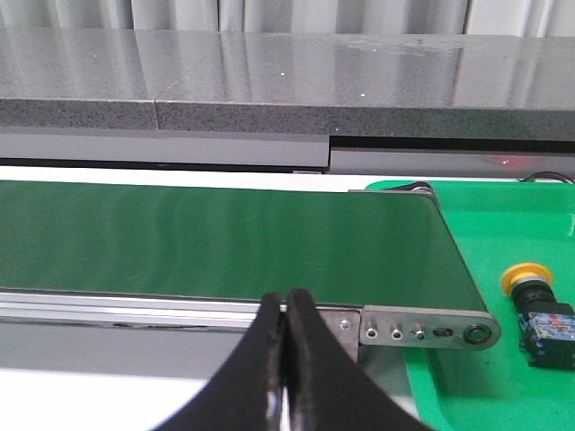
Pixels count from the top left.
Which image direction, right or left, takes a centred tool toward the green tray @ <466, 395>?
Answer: right
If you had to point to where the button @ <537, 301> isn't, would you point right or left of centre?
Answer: left
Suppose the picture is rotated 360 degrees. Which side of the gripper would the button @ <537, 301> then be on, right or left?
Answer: right
